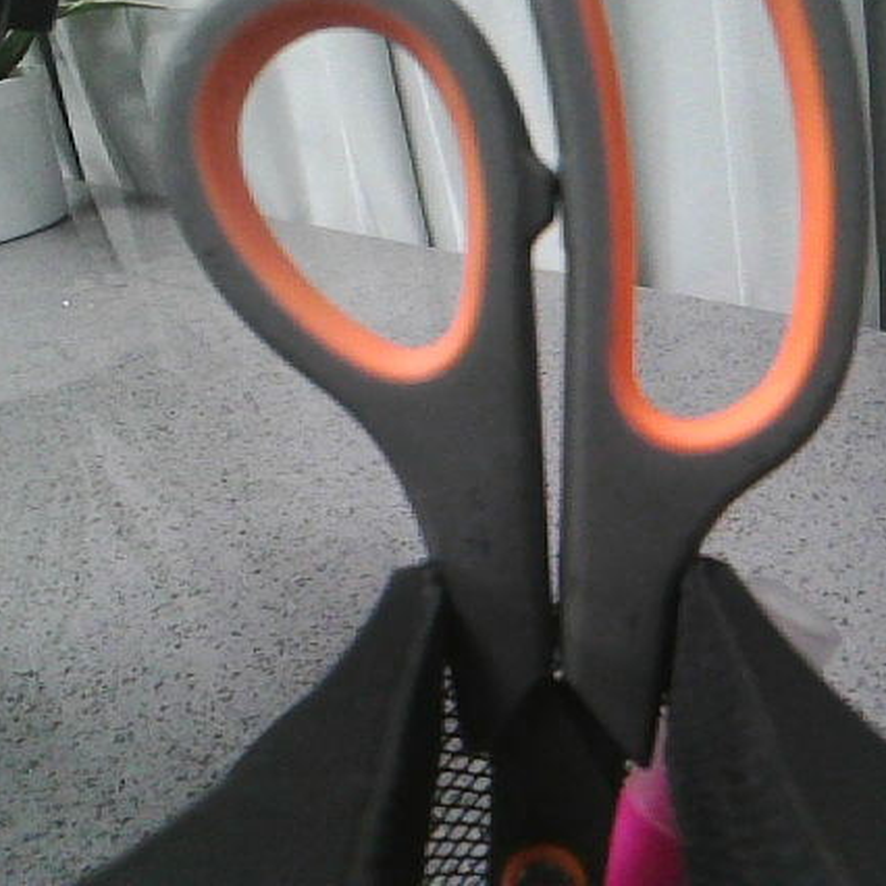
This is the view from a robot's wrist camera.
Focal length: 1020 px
Operator: whats the distance to the pen @ x=647, y=835 from the gripper fingers
Report lengths in cm.
Robot: Distance from the claw tips to the pen @ x=647, y=835 is estimated at 3.3 cm.
Operator: Estimate the gripper-frame move that brings the fingertips to the scissors @ x=520, y=473. Report lengths in cm.
Robot: To touch the scissors @ x=520, y=473, the robot must shift its gripper 0.5 cm to the left, 2.6 cm up and 0.9 cm back.
